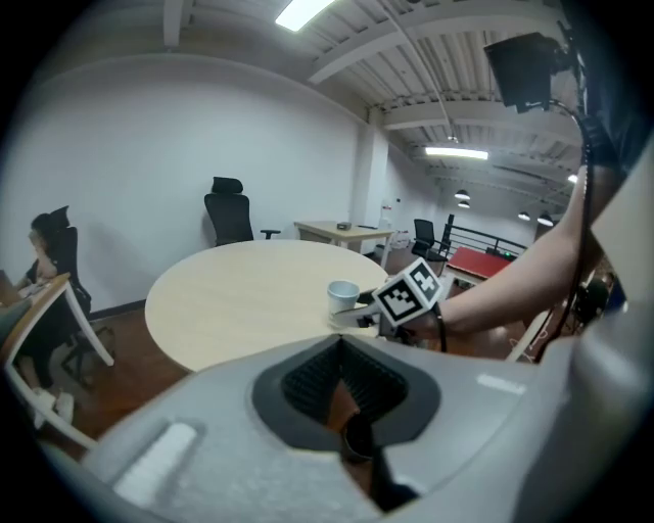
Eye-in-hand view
Prompt: Tell me the distance from the camera to the point at [340, 270]. Report lengths in millimeters.
Response: about 632 millimeters

Prompt: Tell me the distance from the camera to the point at [435, 194]. Report lengths in millimeters.
Response: about 4678 millimeters

Prompt: Tell me the distance from the camera to the point at [458, 314]. Report lengths in millimeters.
Response: about 180 millimeters

Prompt: Tell me the distance from the camera to the point at [265, 343]. Report lengths in millimeters.
Response: about 266 millimeters

Prompt: Tell me the distance from the camera to the point at [389, 285]. Report lengths in millimeters.
Response: about 198 millimeters

Prompt: Tell me the distance from the camera to the point at [249, 156]. Report lengths in millimeters.
Response: about 1223 millimeters

Prompt: Is the point at [236, 353] at less than 500 millimeters from the camera? Yes or no?
Response: yes

